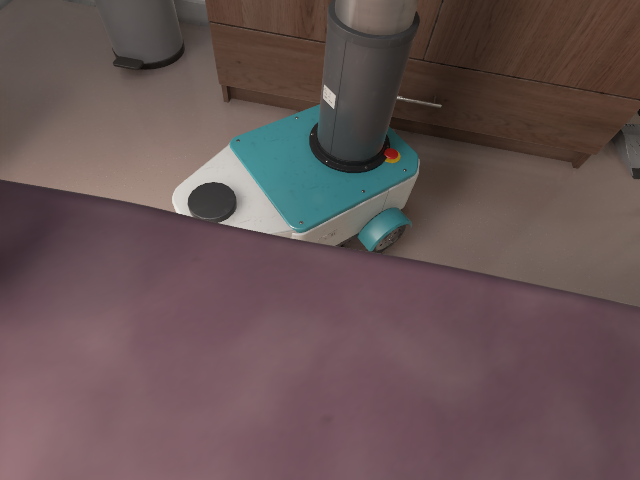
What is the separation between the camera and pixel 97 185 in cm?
107.5

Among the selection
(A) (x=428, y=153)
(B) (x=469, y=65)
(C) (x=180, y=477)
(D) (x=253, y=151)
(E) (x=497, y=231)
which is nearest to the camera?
(C) (x=180, y=477)

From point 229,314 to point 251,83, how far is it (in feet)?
3.849

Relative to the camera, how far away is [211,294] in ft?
0.532

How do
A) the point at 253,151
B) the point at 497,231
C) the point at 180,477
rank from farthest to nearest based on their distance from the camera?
the point at 497,231 > the point at 253,151 > the point at 180,477

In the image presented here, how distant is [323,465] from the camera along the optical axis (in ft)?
0.434

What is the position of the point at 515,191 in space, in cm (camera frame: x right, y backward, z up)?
(60.4, -118.4, 15.0)

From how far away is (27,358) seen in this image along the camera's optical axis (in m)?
0.142

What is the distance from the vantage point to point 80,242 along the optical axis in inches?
6.69

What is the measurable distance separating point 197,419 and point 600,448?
0.148 meters

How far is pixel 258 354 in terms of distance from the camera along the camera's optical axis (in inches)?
5.96

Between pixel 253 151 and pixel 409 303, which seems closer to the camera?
pixel 409 303

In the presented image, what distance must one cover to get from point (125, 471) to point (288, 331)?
0.071 meters

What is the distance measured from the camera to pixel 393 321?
0.162 metres

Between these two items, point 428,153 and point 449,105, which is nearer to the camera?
point 449,105

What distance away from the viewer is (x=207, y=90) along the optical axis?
4.355 ft

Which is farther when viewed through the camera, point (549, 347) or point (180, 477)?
point (549, 347)

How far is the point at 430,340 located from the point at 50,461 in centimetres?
14.1

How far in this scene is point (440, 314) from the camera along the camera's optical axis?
16.5 centimetres

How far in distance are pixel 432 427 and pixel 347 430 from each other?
3.2cm

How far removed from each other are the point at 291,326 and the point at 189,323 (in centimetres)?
4.1

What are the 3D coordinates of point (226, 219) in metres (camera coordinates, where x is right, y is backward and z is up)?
(-0.192, -0.788, 0.042)

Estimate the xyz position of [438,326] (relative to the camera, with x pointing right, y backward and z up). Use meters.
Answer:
(0.050, -0.162, -0.037)
